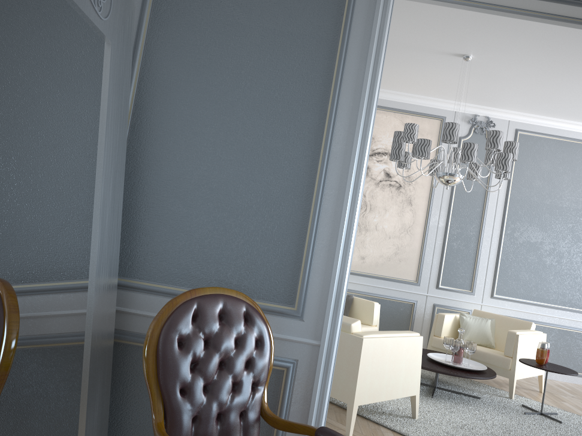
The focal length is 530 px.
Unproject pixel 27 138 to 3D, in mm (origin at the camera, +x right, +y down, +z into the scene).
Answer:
(-619, -188, 1243)

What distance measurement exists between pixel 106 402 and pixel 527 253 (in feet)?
16.3

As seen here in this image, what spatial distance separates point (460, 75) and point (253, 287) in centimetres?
363

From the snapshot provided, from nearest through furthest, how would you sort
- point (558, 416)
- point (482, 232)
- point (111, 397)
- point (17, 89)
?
point (17, 89), point (111, 397), point (558, 416), point (482, 232)

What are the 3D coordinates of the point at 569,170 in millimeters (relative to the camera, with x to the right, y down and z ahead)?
(2998, -513, 5726)

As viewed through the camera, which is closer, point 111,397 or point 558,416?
point 111,397

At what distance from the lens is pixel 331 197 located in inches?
80.4

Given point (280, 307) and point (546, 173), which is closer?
point (280, 307)

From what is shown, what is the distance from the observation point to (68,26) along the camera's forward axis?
143 centimetres

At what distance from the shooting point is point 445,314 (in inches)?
197

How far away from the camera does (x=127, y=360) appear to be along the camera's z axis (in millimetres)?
2015

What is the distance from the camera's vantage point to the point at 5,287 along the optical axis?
1181 millimetres

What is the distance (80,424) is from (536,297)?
5.17 metres

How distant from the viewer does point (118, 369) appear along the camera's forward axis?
201cm

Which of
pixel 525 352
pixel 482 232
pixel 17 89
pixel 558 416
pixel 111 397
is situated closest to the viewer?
pixel 17 89

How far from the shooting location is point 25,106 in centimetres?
122

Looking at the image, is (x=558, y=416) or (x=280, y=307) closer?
(x=280, y=307)

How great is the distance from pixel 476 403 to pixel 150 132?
11.0ft

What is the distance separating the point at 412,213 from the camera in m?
5.70

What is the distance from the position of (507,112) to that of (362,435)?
13.2 ft

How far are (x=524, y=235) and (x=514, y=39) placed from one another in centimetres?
248

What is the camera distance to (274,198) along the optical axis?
2039mm

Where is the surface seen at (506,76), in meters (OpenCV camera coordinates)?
(1.90, -1.25, 4.69)
